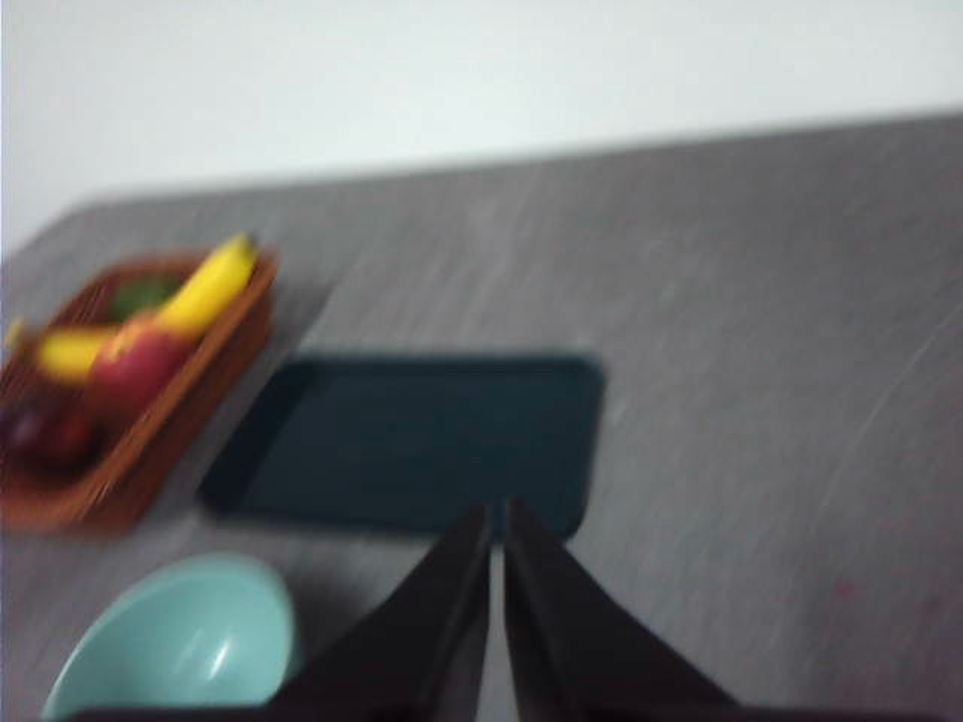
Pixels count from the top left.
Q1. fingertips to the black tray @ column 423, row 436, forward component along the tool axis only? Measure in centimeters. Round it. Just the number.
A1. 32

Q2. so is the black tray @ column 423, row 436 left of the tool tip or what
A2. yes

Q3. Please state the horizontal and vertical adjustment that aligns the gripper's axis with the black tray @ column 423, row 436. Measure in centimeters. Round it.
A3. 5 left, then 15 down

